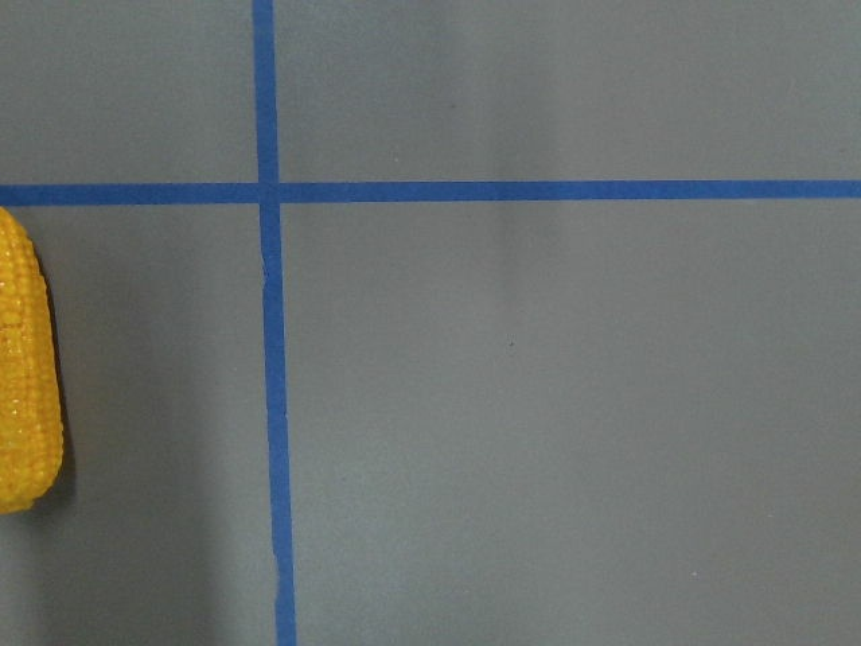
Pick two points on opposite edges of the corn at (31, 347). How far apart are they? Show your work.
Actual size: about 11.6 cm
Endpoints: (31, 242), (31, 505)
Size in pixels = 505 - 242 = 263 px
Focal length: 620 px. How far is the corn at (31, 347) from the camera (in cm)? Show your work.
Depth = focal length * actual size / size in pixels = 620 * 11.6 / 263 = 27.3 cm
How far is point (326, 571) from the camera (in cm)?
32.2
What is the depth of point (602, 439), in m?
0.339
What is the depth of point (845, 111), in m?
0.346
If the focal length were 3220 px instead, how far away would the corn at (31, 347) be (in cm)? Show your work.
Depth = focal length * actual size / size in pixels = 3220 * 11.6 / 263 = 142.0 cm
